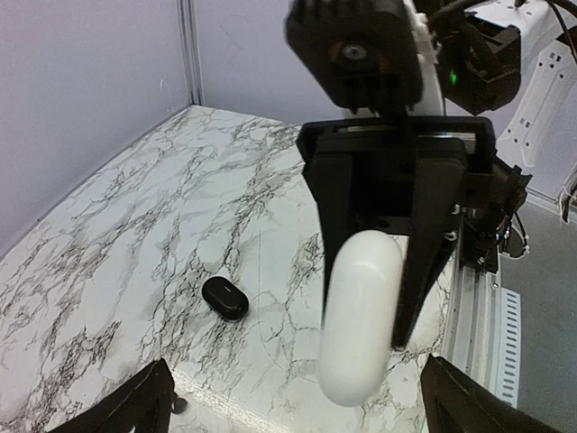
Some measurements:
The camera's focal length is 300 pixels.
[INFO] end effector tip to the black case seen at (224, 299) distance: 0.271m
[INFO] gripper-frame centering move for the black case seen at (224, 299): 0.084m to the left, 0.140m down
